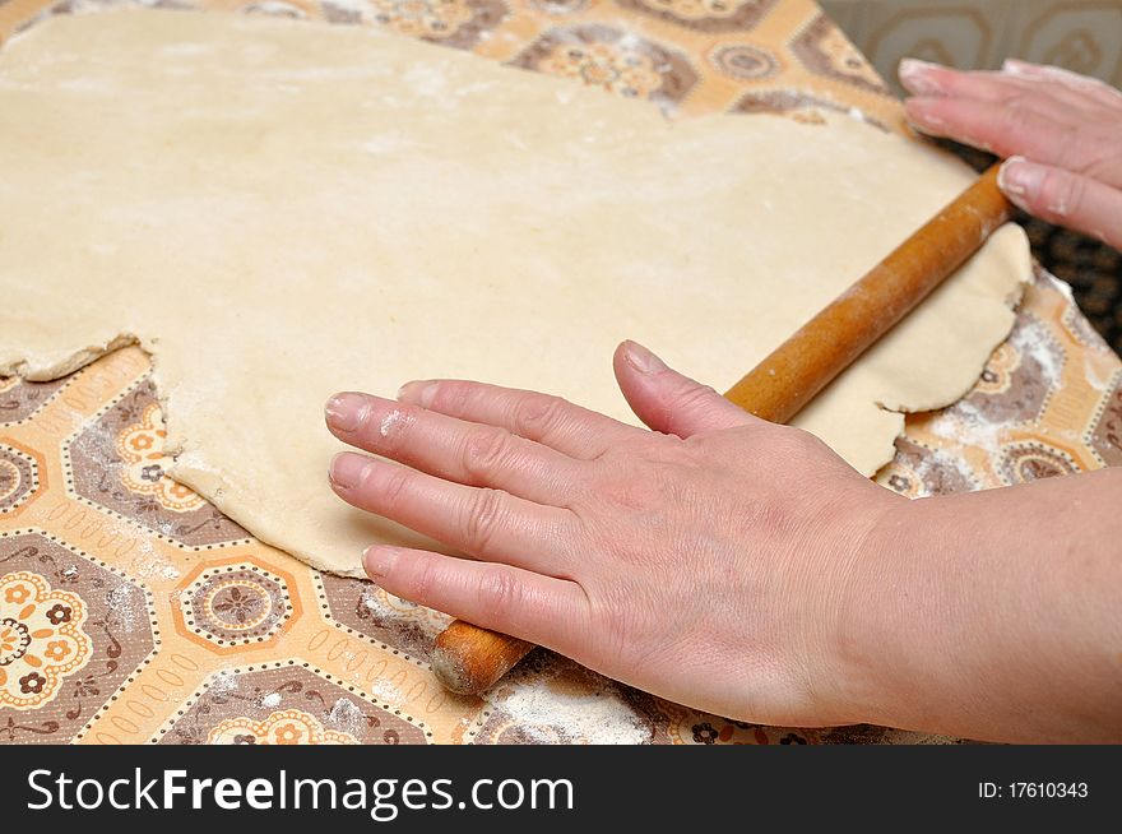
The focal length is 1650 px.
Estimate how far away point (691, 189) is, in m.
0.68
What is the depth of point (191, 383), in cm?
57.4
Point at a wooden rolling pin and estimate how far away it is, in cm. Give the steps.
Location: (789, 379)
Edges: (443, 680), (998, 190)
Size in the image = sqrt((998 - 443)**2 + (680 - 190)**2) = 740 px
Actual size ~ 27.0 cm
Distance from the camera = focal length * actual size / size in the image = 1650 * 27.0 / 740 = 60.2 cm
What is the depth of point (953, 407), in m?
0.64
